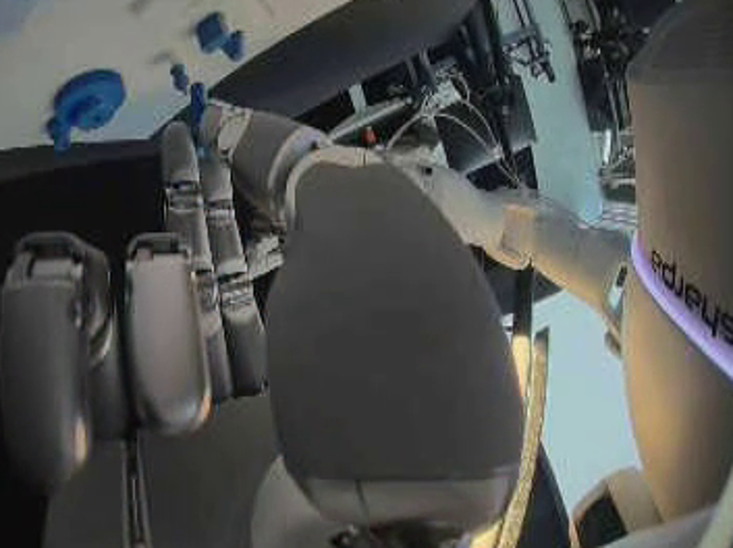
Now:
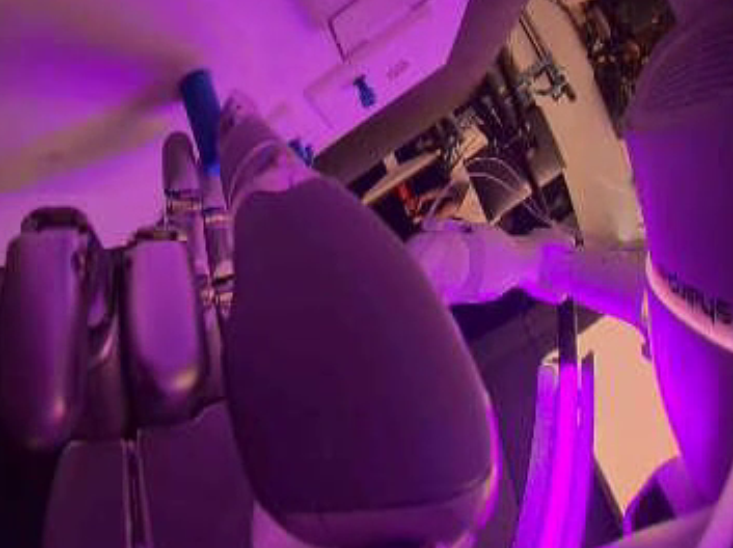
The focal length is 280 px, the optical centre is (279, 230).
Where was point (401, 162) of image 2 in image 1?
[370, 104]
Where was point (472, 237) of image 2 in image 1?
[431, 179]
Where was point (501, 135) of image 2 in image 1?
[478, 86]
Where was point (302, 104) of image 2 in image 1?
out of view
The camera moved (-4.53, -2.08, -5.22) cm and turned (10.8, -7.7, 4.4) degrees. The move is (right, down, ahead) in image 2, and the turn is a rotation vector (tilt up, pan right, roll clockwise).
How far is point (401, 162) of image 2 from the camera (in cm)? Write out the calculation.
Match in image 1: (370, 104)
Lens distortion: too large to triangulate
Depth ≈ 161.8 cm
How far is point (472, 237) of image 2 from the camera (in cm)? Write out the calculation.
Match in image 1: (431, 179)
Lens distortion: too large to triangulate
Depth ≈ 40.1 cm
